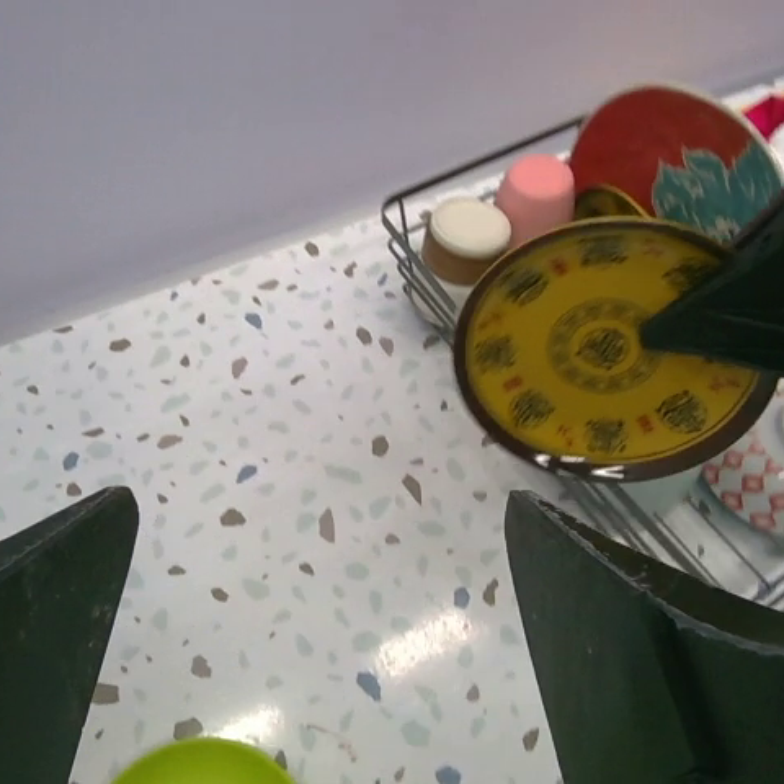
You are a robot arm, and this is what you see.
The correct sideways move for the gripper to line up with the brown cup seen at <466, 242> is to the right.
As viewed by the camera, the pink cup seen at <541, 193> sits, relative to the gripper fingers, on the right.
